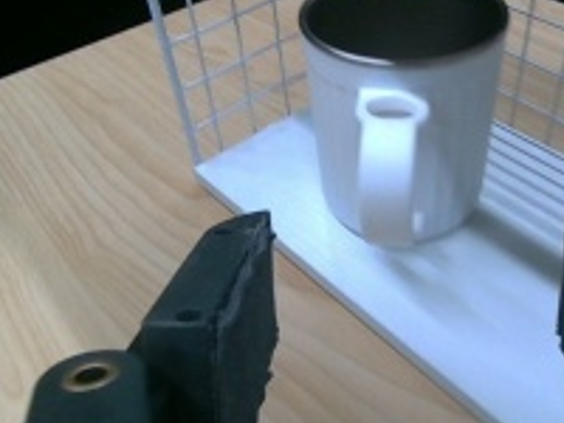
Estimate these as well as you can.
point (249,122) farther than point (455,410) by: 16.2 centimeters.
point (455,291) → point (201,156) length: 18.5 centimeters.
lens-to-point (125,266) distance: 32.9 centimeters.
